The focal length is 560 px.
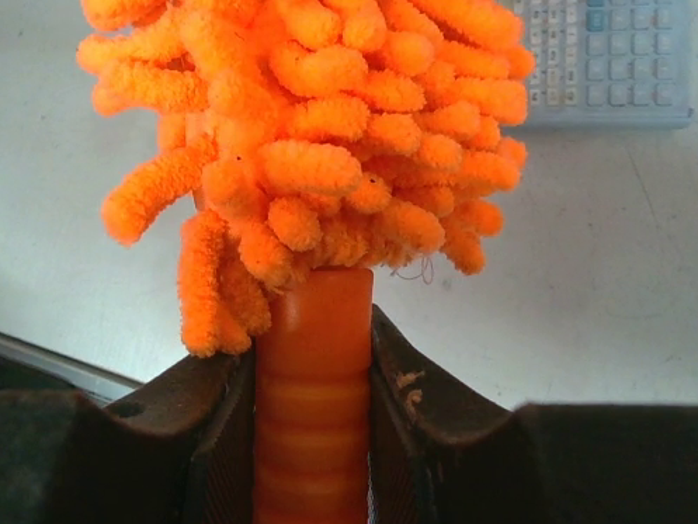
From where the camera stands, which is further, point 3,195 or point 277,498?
point 3,195

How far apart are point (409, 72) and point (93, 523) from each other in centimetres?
8.7

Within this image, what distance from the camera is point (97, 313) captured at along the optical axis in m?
0.324

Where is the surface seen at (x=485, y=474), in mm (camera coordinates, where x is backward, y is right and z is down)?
(-46, 11, 17)

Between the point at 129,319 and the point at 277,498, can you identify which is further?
the point at 129,319

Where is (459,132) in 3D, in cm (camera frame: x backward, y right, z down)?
(-10.9, 2.2, -2.5)

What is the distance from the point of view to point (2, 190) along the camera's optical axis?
1.107ft

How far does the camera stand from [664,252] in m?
0.287

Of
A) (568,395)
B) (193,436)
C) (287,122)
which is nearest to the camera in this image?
(193,436)

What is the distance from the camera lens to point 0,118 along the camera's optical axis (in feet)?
1.119

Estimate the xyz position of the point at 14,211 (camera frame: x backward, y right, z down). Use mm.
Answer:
(-335, -209, -32)

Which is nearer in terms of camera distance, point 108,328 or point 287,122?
point 287,122

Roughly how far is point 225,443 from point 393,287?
232 mm

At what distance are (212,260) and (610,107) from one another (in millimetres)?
251

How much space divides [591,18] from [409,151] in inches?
9.30

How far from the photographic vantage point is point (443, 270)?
11.83 inches

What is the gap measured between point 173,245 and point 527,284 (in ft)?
0.651

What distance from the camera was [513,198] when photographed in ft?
0.978

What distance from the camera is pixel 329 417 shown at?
109 millimetres

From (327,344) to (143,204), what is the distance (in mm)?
44

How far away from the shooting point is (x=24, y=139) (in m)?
0.338

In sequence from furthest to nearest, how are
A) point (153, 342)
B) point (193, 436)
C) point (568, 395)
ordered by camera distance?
point (153, 342) → point (568, 395) → point (193, 436)

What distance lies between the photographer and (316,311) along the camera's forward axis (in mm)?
109
